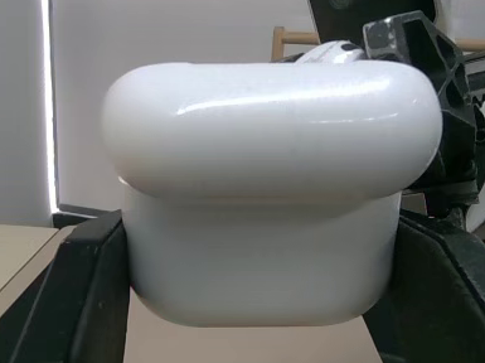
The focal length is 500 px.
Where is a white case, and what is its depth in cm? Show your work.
Pixel: (271, 199)
Opposite edges: (125, 196), (400, 192)
Size in the image = sqrt((400 - 125)**2 + (196 - 192)**2) = 275 px
Actual size ~ 4.6 cm
Depth = focal length * actual size / size in the image = 500 * 4.6 / 275 = 8.4 cm
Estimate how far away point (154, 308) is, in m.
0.095
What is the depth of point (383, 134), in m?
0.070
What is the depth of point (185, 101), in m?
0.072
